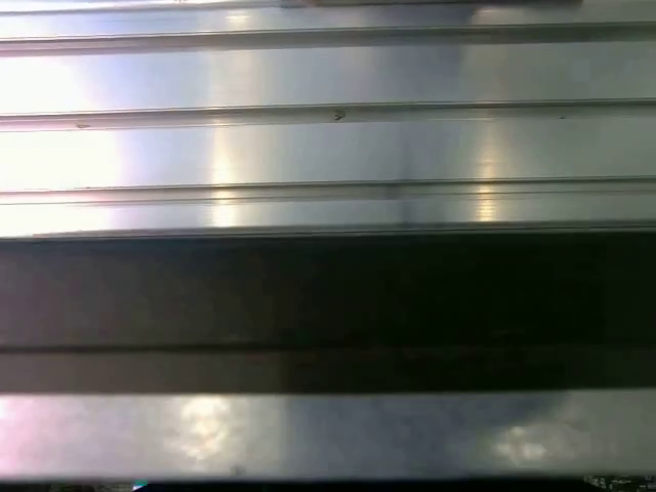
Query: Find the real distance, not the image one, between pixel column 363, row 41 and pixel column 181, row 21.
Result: 95 mm.
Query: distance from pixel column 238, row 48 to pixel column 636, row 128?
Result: 207 mm.
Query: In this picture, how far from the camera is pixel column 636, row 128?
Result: 205 mm.
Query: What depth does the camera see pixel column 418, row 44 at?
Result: 208 mm.
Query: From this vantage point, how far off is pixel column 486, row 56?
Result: 207 mm.
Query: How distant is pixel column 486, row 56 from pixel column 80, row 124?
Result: 213 mm.
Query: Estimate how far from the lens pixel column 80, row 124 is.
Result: 210 mm.
